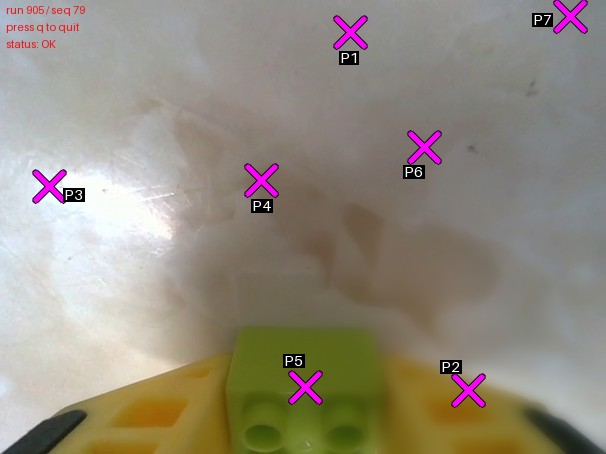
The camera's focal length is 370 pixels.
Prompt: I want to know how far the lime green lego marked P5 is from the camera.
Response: Around 0.075 metres.

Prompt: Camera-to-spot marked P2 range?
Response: Around 0.071 metres.

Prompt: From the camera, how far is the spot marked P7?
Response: Around 0.061 metres.

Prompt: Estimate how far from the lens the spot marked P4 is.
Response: Around 0.074 metres.

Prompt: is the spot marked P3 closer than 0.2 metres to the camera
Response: Yes.

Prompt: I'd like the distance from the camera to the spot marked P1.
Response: Around 0.063 metres.

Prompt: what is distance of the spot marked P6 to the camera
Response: Around 0.071 metres.

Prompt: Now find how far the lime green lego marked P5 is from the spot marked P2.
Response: Around 0.032 metres.

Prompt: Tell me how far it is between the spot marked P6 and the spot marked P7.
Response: Around 0.030 metres.

